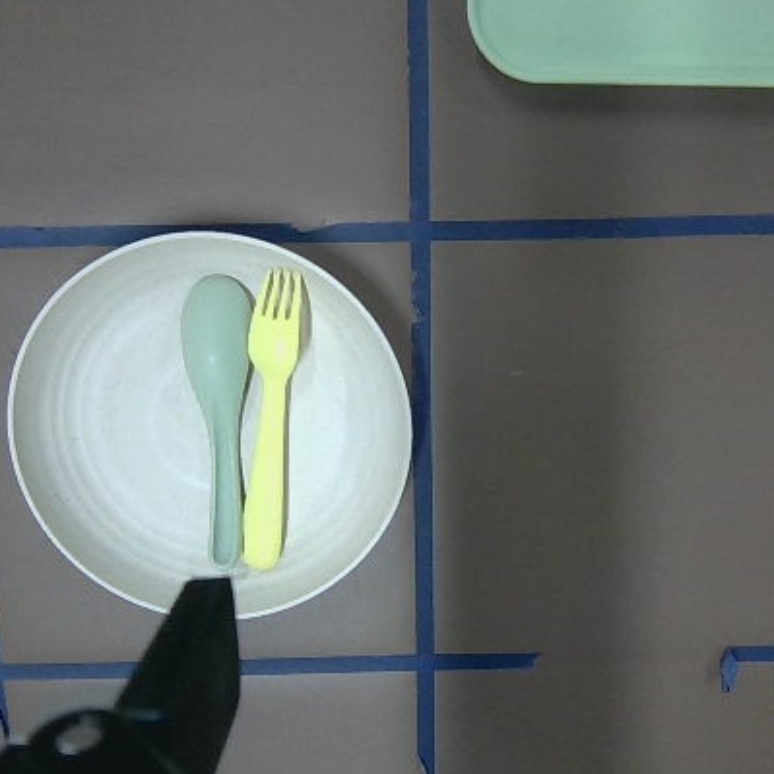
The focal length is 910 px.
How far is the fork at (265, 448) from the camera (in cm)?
47.2
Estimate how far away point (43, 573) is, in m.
0.491
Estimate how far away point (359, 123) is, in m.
0.439
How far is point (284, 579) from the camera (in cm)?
47.6
